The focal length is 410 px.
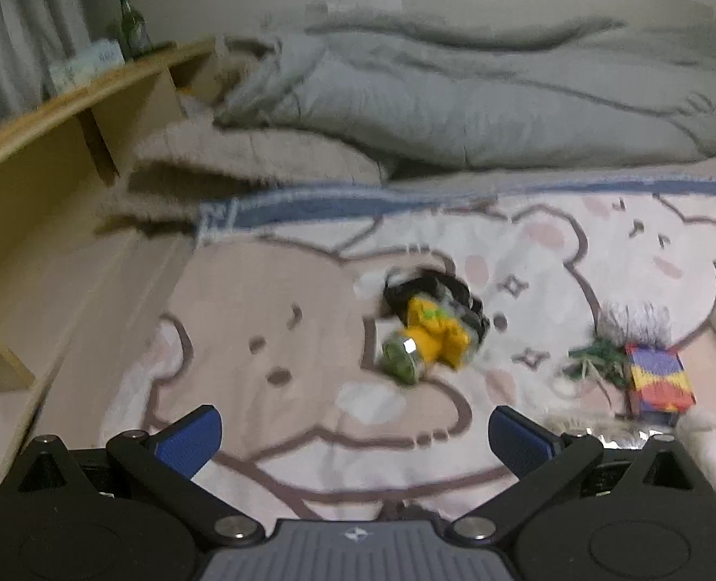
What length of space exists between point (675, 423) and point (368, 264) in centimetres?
37.3

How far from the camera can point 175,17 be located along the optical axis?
928 mm

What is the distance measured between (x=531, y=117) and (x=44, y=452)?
0.760 meters

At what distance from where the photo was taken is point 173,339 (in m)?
0.397

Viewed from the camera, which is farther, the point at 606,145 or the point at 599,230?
the point at 606,145

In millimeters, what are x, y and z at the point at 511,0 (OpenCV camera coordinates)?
(438, -842, 882)

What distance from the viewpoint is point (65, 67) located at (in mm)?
590

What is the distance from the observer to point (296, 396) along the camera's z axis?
34.9cm

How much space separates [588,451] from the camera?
0.081 meters

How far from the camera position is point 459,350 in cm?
35.6

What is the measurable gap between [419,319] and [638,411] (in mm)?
211

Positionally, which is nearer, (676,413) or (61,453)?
(61,453)

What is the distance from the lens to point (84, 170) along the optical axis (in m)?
0.783

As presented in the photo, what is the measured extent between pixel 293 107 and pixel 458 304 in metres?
0.398

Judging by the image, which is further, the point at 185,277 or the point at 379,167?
the point at 379,167

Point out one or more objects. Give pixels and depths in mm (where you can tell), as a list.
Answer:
- crumpled grey duvet (492, 87): 669 mm
- black strap (415, 286): 402 mm
- colourful block puzzle (659, 383): 264 mm
- wooden shelf (47, 135)
- beige pillow (259, 157): 574 mm
- green bottle (130, 28): 829 mm

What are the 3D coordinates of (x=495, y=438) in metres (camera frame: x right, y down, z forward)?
(0.047, 0.050, 0.127)

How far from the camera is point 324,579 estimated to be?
47 millimetres
